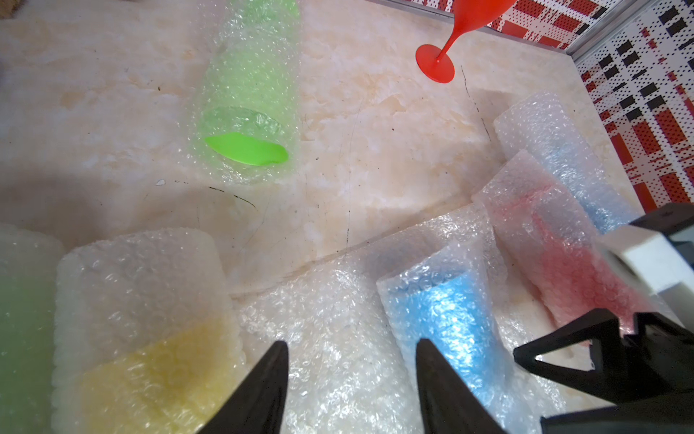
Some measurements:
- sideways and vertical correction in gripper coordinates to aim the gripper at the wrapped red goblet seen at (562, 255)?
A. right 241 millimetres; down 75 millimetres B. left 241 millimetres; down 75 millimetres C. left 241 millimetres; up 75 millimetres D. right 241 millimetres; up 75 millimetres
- A. right 241 millimetres; down 75 millimetres
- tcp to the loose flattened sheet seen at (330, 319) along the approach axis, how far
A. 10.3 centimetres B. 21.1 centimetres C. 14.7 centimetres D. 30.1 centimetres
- A. 10.3 centimetres
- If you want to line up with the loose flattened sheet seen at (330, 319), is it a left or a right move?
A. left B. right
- A. left
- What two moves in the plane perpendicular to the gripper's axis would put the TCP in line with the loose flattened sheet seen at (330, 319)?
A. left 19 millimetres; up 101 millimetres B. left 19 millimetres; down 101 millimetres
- B. left 19 millimetres; down 101 millimetres
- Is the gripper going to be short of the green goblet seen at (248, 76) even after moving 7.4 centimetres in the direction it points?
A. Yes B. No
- A. Yes
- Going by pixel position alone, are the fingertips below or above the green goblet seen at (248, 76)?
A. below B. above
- A. below
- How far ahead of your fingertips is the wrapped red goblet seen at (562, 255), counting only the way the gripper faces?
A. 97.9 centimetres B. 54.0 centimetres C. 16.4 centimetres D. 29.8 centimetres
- C. 16.4 centimetres
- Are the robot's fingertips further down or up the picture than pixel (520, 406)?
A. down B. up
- B. up
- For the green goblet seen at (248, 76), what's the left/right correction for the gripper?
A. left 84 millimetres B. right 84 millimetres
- A. left 84 millimetres
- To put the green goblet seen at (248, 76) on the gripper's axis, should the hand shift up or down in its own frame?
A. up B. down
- A. up
